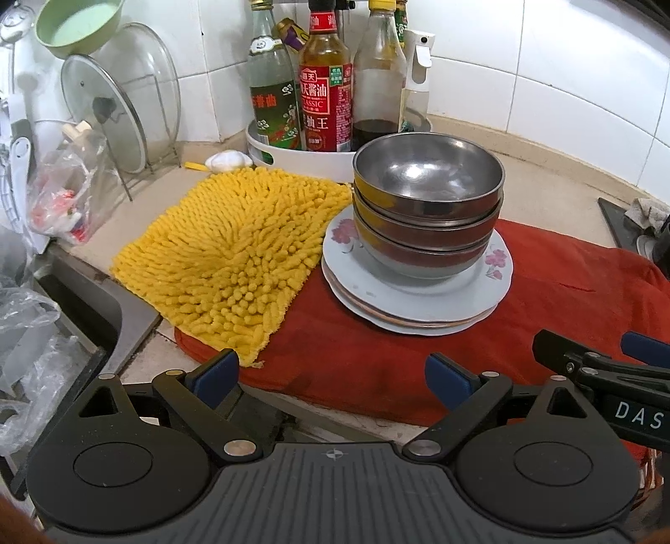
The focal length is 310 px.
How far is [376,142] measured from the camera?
0.240 metres

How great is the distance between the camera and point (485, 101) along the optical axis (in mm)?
475

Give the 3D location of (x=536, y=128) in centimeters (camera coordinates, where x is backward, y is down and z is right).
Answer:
(-46.3, -30.4, 39.7)

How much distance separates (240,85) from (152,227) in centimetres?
29.8

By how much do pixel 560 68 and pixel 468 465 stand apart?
0.653m

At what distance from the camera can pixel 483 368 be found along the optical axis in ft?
0.717

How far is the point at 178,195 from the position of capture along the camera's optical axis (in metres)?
0.432

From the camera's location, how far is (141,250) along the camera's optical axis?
1.034ft

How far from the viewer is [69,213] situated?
0.343 meters

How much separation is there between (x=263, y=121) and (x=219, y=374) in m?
0.379

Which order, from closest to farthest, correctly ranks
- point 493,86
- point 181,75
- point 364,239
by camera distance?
point 364,239 < point 181,75 < point 493,86

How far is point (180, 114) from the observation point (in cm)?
44.7

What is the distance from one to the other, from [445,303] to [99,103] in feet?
1.786

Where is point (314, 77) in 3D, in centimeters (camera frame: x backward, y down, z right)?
(-30.9, -24.2, -2.2)

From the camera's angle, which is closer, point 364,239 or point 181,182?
point 364,239

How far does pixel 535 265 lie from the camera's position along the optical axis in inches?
11.78

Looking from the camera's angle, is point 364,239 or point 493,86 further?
point 493,86

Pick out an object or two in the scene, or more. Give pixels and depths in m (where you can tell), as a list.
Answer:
- red cloth [377,351]: 0.234 m
- lid rack [169,125]: 0.441 m
- plastic bag [67,196]
- white turntable rack [292,151]: 0.369 m
- yellow chenille mat [226,260]: 0.306 m
